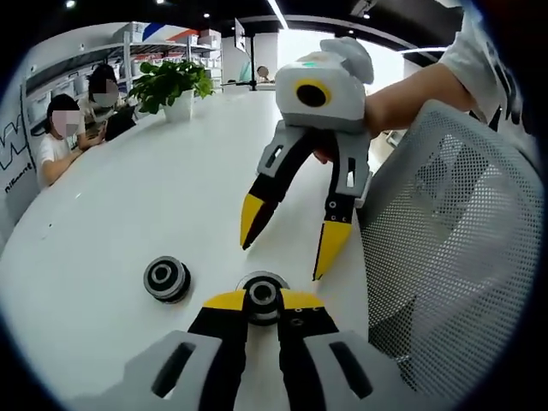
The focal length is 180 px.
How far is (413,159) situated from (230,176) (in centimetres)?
26.1

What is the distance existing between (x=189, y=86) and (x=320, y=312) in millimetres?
793

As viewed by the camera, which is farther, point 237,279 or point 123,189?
point 123,189

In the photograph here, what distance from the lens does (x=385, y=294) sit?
13.7 cm

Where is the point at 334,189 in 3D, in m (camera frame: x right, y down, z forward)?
(0.051, -0.015, 0.139)

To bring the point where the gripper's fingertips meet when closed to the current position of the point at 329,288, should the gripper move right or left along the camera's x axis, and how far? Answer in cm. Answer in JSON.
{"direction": "right", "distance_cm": 4.8}

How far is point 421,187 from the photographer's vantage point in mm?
150

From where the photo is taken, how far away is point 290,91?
119 millimetres

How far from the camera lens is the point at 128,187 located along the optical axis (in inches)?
10.57

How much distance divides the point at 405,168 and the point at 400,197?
0.037m

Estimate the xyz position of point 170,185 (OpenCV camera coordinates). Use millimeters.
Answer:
(-164, -38, 265)

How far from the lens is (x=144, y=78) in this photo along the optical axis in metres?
0.449

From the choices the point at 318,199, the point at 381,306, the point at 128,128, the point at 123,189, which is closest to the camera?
the point at 381,306

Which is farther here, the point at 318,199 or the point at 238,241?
the point at 318,199

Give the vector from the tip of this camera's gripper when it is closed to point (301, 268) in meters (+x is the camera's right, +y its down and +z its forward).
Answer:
(0.026, -0.003, 0.045)

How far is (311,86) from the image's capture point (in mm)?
109

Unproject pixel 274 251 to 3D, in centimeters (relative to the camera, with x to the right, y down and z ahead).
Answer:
(0.4, 4.3, 17.6)

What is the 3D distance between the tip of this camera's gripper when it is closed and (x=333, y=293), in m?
0.060

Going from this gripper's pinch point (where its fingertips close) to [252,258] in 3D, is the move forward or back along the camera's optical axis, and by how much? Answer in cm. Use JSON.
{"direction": "forward", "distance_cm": 5.4}

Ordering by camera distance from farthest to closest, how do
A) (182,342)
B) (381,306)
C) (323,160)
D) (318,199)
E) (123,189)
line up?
(123,189) > (318,199) > (323,160) > (381,306) > (182,342)

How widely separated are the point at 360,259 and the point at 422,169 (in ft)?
0.417

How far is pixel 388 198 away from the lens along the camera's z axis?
0.198 meters

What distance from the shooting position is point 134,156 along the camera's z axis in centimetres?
38.8

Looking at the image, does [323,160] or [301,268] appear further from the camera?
[323,160]

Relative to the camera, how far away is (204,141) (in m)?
0.408

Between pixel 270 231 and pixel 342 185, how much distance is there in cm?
9.3

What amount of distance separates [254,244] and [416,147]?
0.728ft
